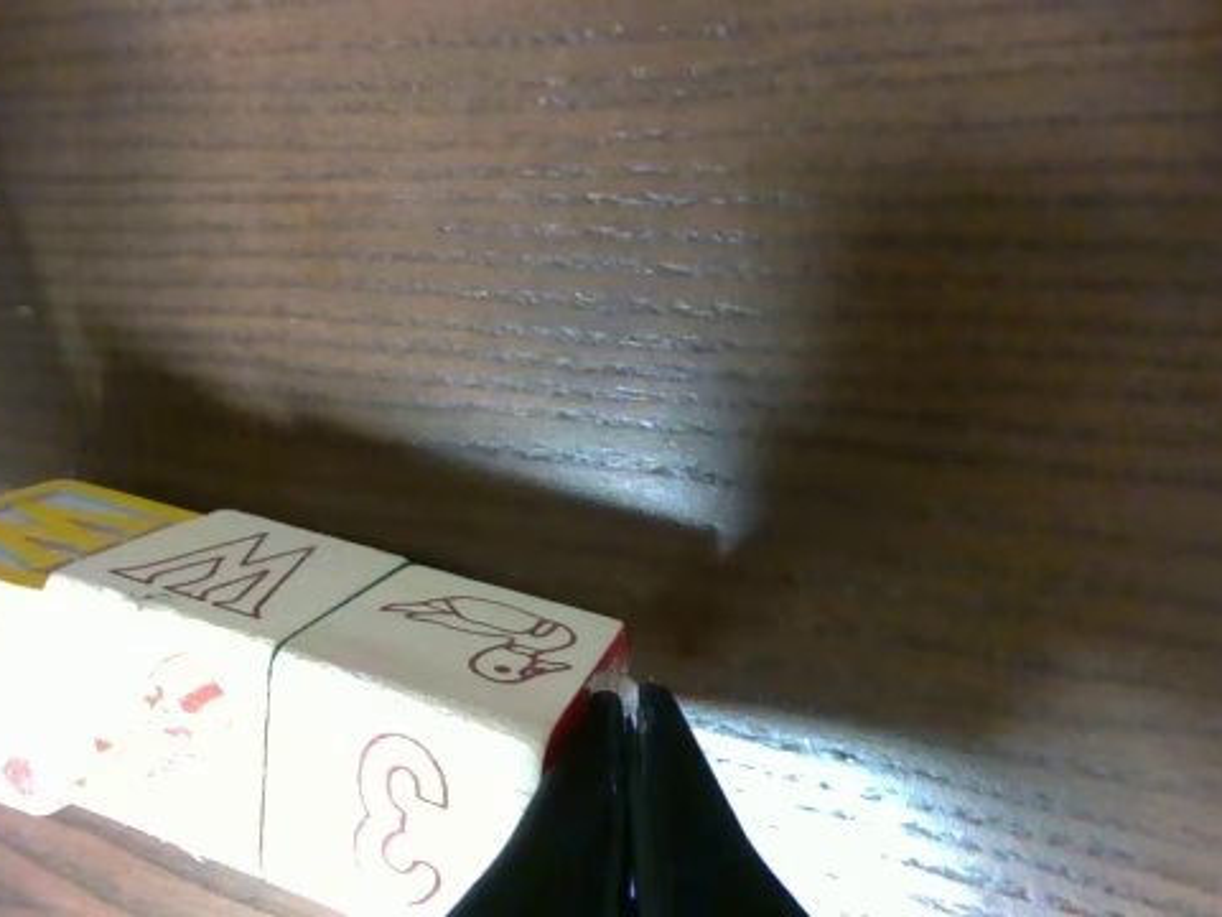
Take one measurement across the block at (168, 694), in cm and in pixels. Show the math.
Actual size ≈ 4.0 cm
Edges: (111, 817), (252, 514)
Size in the image = √((252 - 111)² + (817 - 514)²) = 334 px
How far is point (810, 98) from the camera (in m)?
0.087
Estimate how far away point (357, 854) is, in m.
0.085
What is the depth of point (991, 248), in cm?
8.4
